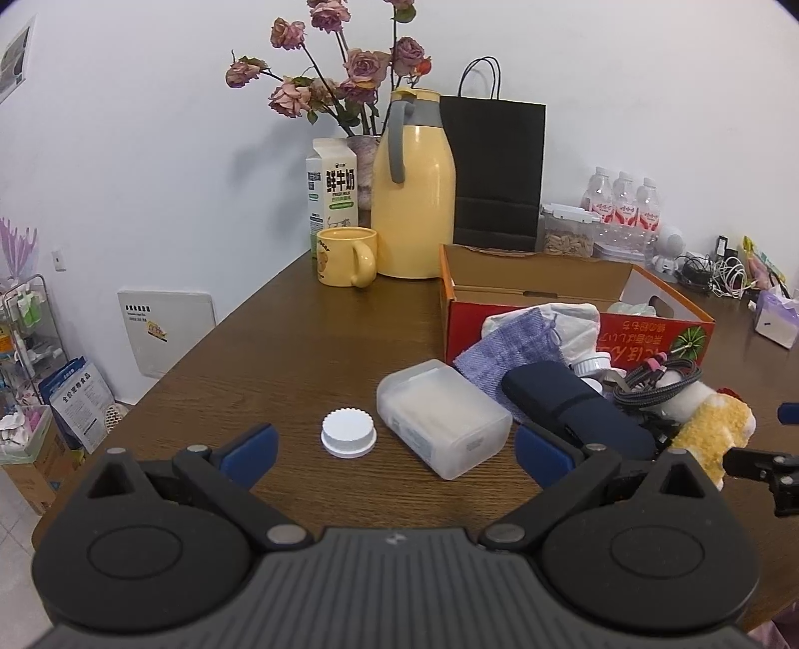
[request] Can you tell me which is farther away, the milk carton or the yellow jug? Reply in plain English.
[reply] My answer is the milk carton.
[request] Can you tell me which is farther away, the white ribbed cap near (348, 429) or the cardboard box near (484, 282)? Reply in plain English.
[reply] My answer is the cardboard box.
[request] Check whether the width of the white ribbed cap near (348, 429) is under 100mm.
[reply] yep
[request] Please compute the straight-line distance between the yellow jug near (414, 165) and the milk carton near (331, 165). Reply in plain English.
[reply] That's roughly 168mm.
